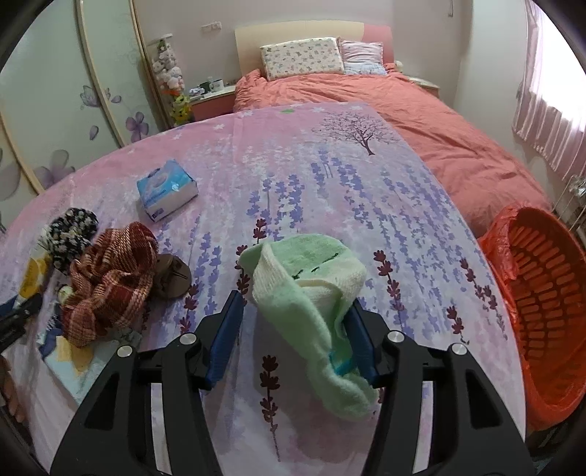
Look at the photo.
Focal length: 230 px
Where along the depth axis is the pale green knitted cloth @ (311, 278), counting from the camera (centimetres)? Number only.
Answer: 10.0
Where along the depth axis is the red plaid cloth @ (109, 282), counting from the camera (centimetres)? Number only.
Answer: 9.2
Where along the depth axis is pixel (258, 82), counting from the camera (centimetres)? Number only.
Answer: 139.4
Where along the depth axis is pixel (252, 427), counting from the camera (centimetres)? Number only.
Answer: 8.3
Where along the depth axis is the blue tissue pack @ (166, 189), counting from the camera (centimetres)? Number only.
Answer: 17.9
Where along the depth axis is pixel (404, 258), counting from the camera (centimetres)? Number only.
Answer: 13.8
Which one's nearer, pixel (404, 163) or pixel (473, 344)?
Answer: pixel (473, 344)
